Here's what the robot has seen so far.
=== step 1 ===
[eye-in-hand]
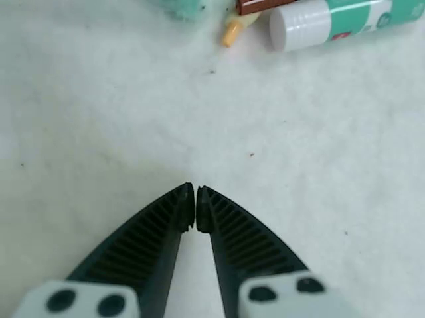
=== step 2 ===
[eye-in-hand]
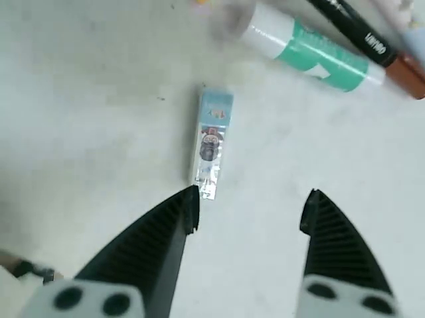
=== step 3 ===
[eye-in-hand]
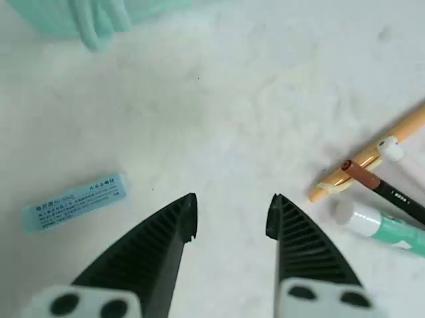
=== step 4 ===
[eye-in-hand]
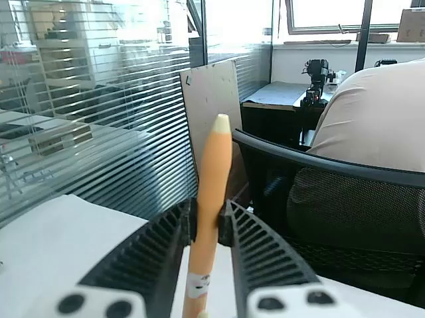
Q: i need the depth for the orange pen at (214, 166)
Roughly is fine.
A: roughly 125 millimeters
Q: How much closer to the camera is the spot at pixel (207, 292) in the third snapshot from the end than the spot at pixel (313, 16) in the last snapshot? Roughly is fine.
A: 1846 millimeters
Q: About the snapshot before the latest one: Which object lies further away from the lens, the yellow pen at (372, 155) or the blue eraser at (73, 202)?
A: the yellow pen
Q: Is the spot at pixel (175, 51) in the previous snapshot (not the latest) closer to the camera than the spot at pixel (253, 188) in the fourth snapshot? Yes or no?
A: yes
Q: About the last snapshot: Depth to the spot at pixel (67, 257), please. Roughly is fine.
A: roughly 574 millimeters
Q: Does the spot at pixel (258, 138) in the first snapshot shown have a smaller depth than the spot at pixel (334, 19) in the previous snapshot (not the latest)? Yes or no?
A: yes
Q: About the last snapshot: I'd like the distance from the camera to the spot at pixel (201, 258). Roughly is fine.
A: roughly 140 millimeters
